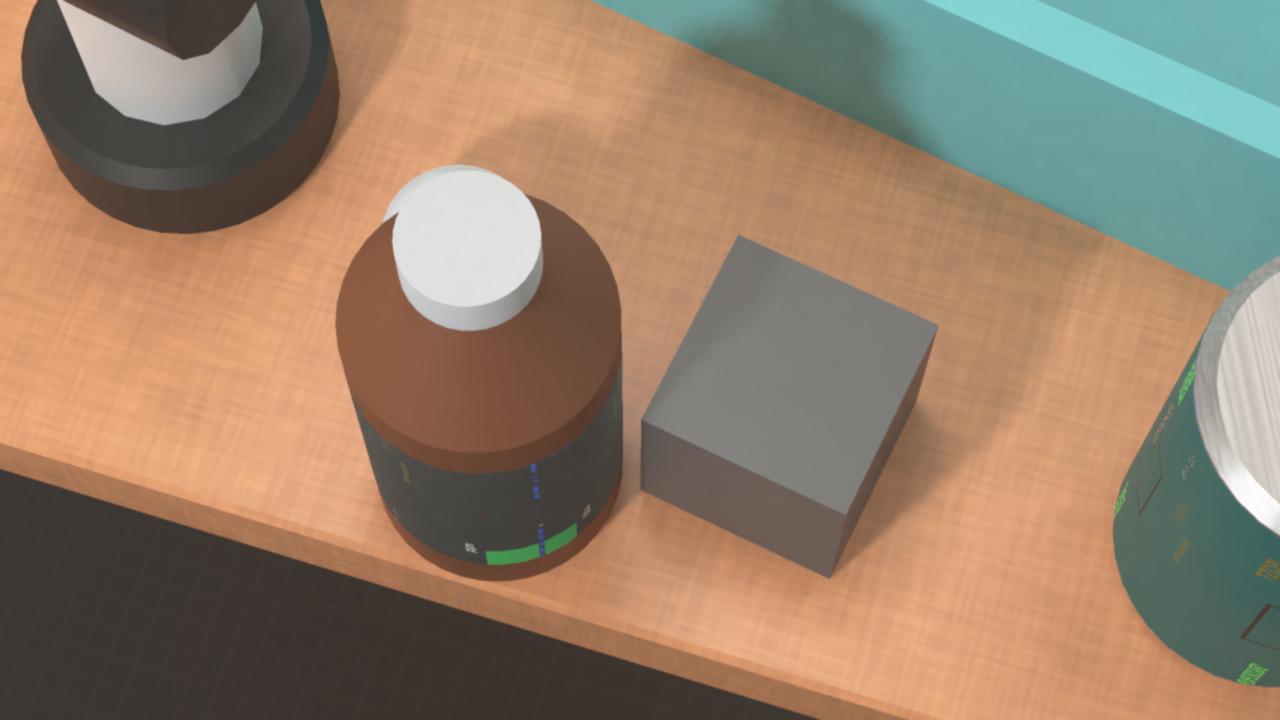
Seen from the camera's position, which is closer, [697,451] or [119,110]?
[697,451]

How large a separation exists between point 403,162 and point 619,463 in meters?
0.109

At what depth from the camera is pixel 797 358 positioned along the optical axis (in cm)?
61.7

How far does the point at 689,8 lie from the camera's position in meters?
0.687

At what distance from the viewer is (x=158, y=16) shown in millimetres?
571

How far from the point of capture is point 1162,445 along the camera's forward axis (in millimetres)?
590

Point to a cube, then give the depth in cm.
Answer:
(783, 405), 61.2 cm

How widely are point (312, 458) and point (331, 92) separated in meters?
0.095

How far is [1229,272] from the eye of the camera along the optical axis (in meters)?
0.671

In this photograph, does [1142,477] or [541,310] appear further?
[1142,477]

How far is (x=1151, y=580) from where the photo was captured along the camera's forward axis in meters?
0.623

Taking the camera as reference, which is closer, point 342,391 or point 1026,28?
point 1026,28

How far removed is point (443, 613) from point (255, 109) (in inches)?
38.79

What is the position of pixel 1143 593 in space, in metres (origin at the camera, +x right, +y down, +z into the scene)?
(0.121, 0.056, 0.633)

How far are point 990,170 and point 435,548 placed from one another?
17.7 centimetres

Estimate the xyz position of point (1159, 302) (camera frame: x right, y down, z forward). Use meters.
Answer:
(0.134, -0.015, 0.679)

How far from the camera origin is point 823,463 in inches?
23.91

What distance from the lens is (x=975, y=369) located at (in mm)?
672
